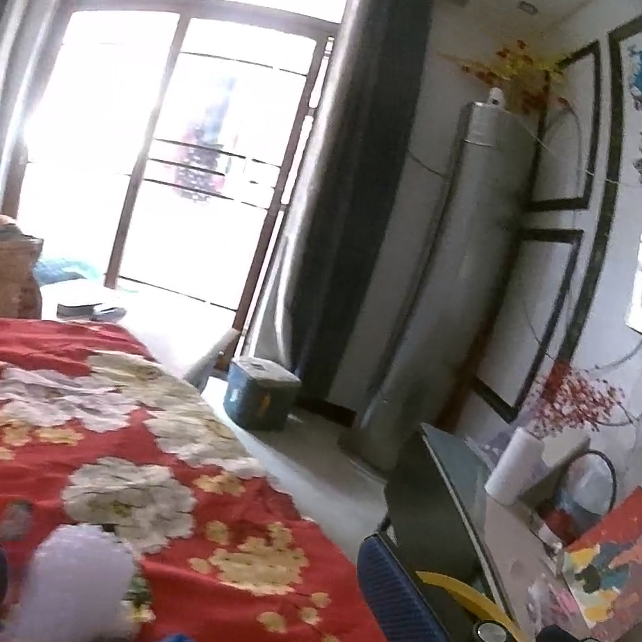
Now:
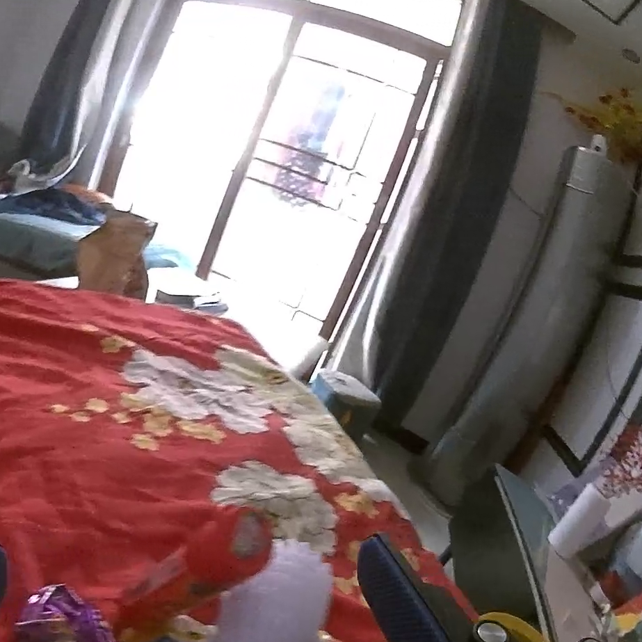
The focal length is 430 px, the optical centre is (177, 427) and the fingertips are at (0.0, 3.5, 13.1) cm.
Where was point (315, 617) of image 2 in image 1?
[111, 595]
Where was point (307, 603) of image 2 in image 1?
[96, 582]
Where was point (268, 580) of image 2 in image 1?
[49, 562]
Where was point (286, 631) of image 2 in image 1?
[70, 609]
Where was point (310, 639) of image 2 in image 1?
[108, 617]
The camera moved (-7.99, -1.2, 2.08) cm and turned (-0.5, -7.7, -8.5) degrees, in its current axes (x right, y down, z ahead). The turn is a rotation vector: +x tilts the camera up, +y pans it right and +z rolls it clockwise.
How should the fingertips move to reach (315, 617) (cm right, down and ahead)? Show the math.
Match in image 1: (111, 595)
Lens distortion: too large to triangulate
Estimated depth ≈ 17.0 cm
Right of the camera ≈ 6.1 cm
Down from the camera ≈ 8.4 cm
Offset = (right, down, depth) - fingertips = (6.1, 8.4, 17.0) - (0.0, 3.5, 13.1) = (6.1, 4.9, 3.9) cm
If I closed now, would that point be between the fingertips? no
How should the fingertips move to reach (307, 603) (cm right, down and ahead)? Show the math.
Match in image 1: (96, 582)
Lens distortion: too large to triangulate
Estimated depth ≈ 16.9 cm
Right of the camera ≈ 5.6 cm
Down from the camera ≈ 7.6 cm
Offset = (right, down, depth) - fingertips = (5.6, 7.6, 16.9) - (0.0, 3.5, 13.1) = (5.6, 4.1, 3.8) cm
If I closed now, would that point be between the fingertips? no
